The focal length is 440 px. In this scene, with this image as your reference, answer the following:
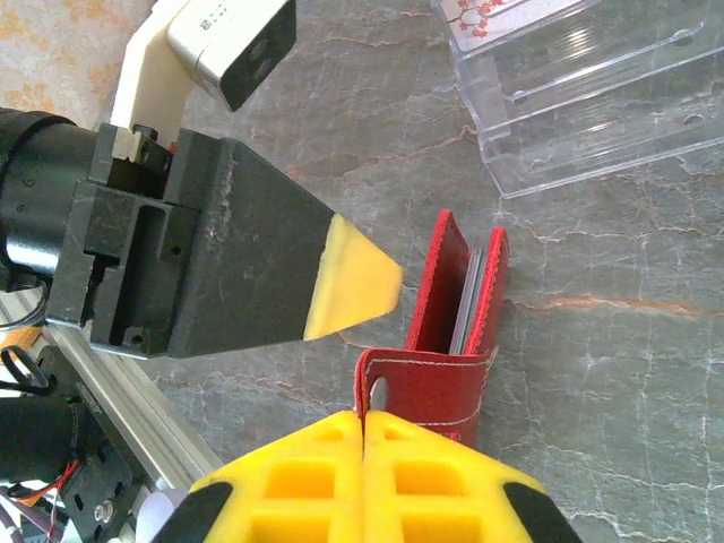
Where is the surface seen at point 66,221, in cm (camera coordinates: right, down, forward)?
(-8.8, -1.4, 12.9)

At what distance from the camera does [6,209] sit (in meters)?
0.13

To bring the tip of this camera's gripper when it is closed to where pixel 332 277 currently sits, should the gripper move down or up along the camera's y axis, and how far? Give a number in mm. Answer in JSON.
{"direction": "up", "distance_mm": 32}

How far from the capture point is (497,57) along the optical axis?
238mm

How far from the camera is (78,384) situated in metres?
0.38

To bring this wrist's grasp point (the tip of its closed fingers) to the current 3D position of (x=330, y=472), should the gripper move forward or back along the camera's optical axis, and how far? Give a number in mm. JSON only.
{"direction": "back", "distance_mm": 24}

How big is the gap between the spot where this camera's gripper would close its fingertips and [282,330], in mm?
39

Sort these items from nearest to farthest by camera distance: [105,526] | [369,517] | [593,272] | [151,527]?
1. [369,517]
2. [593,272]
3. [151,527]
4. [105,526]

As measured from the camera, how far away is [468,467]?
6.8 centimetres

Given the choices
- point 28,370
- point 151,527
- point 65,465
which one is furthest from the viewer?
point 28,370

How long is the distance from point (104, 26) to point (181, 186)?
575mm

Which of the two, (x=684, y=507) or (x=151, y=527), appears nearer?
(x=684, y=507)

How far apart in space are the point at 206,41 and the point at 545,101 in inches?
6.25

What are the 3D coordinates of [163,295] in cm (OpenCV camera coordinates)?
(-5.4, 0.7, 11.7)

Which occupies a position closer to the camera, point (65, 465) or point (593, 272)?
point (593, 272)

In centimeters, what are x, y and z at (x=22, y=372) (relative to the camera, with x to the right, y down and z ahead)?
(-33.5, 10.2, 42.6)

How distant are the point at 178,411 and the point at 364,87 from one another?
25.5 centimetres

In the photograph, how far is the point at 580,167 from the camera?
7.93 inches

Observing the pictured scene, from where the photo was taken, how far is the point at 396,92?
0.27 meters

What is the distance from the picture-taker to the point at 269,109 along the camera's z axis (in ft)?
1.09

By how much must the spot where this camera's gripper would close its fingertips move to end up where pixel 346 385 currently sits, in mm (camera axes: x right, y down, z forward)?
(-11, 29, 149)

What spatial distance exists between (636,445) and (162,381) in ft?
0.99

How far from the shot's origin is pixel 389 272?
0.460 ft

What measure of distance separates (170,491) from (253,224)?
239 millimetres

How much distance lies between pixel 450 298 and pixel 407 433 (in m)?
0.10

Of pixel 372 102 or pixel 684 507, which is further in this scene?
pixel 372 102

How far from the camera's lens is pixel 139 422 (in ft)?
1.08
